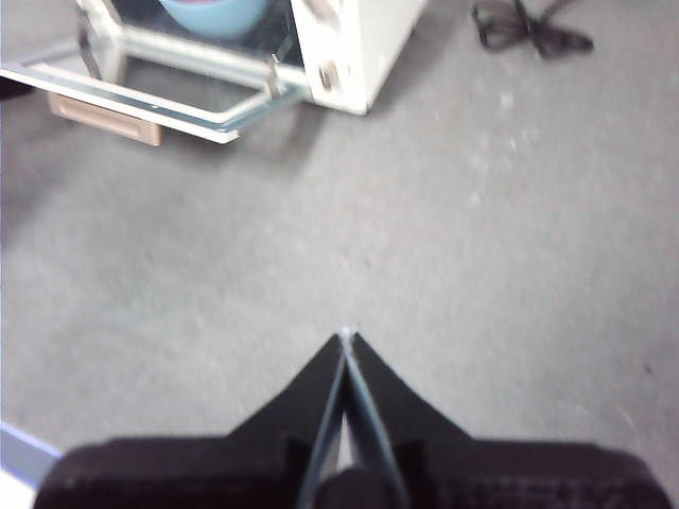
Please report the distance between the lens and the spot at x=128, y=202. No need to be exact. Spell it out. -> Twenty inches.
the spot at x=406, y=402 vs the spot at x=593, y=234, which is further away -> The spot at x=593, y=234.
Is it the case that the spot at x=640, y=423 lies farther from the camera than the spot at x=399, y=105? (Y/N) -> N.
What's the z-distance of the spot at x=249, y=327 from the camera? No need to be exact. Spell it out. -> Seventeen inches.
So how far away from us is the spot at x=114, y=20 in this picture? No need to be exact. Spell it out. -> Twenty-three inches.
